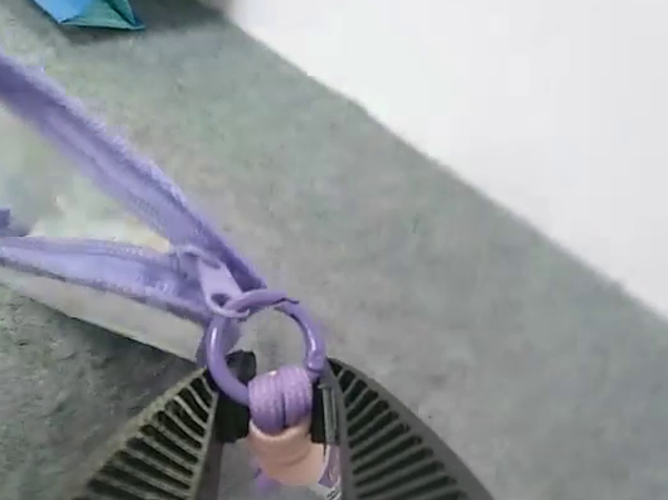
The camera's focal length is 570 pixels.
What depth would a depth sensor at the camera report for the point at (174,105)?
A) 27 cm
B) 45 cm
B
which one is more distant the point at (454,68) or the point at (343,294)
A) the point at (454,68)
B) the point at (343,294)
A
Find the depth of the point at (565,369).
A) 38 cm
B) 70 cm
A
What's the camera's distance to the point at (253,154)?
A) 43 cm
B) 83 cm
A
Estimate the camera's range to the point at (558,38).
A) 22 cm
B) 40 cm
B
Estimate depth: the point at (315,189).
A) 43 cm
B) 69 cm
A
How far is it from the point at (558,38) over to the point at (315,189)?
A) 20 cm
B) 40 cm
A
